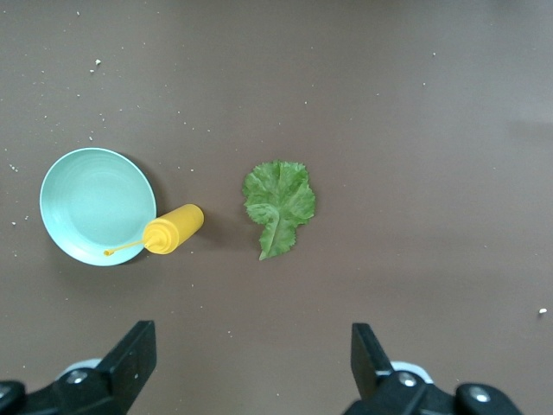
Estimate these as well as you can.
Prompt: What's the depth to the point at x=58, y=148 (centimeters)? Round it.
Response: About 56cm from the camera.

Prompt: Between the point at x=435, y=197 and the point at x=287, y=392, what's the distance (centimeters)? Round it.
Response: About 44cm, straight-line.

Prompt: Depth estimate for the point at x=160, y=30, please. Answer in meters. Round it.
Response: Its depth is about 0.53m.

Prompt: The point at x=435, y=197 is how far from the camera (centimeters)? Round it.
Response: It's 55cm away.

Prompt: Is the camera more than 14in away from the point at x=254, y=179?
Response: Yes.

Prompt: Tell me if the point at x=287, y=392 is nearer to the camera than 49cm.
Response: No.

